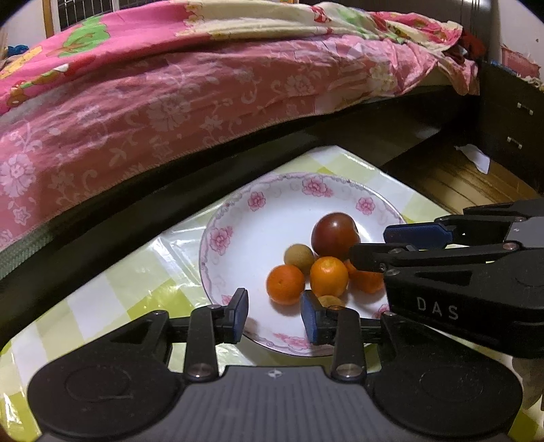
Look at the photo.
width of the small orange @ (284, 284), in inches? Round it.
The width across the small orange @ (284, 284) works out to 1 inch.
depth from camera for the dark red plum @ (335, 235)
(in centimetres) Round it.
The dark red plum @ (335, 235) is at a depth of 20 centimetres.
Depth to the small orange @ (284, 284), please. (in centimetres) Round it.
The small orange @ (284, 284) lies at roughly 19 centimetres from the camera.
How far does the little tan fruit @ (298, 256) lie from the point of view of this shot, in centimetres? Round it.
From where the picture was taken, the little tan fruit @ (298, 256) is about 20 centimetres away.
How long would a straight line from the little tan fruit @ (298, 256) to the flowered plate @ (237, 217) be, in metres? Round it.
From the little tan fruit @ (298, 256) to the flowered plate @ (237, 217) it is 0.07 metres.
